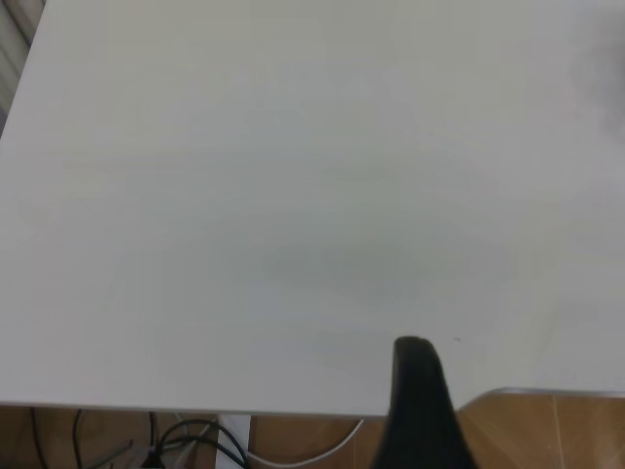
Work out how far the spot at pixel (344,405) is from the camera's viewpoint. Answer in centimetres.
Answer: about 46.5 centimetres
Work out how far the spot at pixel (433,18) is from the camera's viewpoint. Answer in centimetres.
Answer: about 63.3 centimetres
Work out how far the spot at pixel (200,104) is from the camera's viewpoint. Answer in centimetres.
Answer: about 59.5 centimetres
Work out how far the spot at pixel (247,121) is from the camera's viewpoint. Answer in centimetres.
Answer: about 58.4 centimetres
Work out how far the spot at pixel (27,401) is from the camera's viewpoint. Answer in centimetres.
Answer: about 47.6 centimetres
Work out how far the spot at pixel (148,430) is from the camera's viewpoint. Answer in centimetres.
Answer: about 130.4 centimetres
